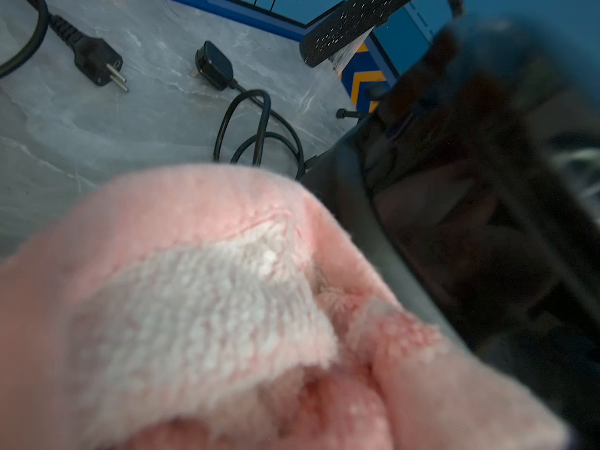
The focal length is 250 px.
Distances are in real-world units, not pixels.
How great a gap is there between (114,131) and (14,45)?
4.37 inches

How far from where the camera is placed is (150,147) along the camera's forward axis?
24.9 cm

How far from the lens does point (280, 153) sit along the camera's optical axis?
34.7cm

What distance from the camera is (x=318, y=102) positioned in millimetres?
459

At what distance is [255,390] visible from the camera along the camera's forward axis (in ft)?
0.17

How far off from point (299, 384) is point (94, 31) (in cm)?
39.3

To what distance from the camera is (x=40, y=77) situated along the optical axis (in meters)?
0.22

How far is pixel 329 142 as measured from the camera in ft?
1.39

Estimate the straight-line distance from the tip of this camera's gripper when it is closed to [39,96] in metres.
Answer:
0.30

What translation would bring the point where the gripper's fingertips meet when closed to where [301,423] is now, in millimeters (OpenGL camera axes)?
(5, 11, 44)

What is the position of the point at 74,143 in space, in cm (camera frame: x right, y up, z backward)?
(-20.0, 6.8, -21.1)

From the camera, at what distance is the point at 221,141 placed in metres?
0.29

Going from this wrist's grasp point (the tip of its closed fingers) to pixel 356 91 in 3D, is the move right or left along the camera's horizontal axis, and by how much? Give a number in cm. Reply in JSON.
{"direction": "right", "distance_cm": 13.8}

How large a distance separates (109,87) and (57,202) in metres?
0.13

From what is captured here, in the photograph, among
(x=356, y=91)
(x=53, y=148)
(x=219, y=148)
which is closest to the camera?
(x=53, y=148)

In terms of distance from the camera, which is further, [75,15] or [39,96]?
[75,15]

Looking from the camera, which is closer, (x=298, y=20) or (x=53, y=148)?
(x=53, y=148)

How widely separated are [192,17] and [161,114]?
20.6 centimetres

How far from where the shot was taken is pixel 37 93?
0.21m

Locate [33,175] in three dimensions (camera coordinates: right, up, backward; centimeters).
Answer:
(-21.0, 3.7, -18.7)

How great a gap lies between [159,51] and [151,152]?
0.15 m

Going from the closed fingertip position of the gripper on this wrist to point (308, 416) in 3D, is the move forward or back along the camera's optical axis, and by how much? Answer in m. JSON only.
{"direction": "back", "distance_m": 0.044}

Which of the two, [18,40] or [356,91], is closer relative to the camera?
[18,40]

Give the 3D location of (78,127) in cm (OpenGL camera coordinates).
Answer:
(-20.3, 8.4, -21.8)

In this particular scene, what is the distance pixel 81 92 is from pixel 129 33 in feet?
0.38

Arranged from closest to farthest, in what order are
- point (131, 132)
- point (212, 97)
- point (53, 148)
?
point (53, 148) → point (131, 132) → point (212, 97)

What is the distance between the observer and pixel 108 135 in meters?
0.23
